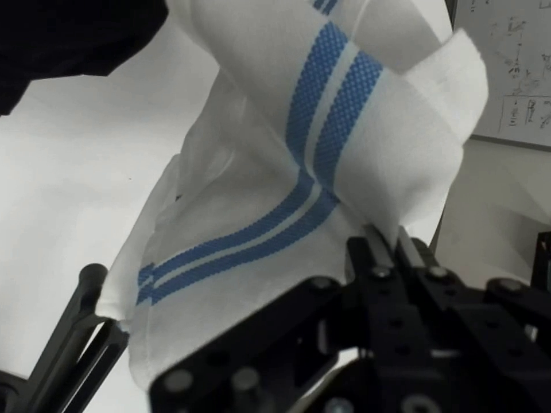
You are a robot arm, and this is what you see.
what's the real distance pixel 94,102 to pixel 114,31 -> 110 millimetres.
What's the depth of pixel 176,51 in this frame? -> 523 millimetres.
Give me the depth of pixel 304,396. -> 113 millimetres.
Measure the straight-line distance from pixel 503,35 to pixel 547,241. -> 795 millimetres.
How far from the camera would you say pixel 503,35 is? -> 1536 millimetres.
Could you work out the distance between pixel 259,367 and pixel 304,396? -> 28 millimetres.
Give me the depth of pixel 114,31. -> 421 millimetres.
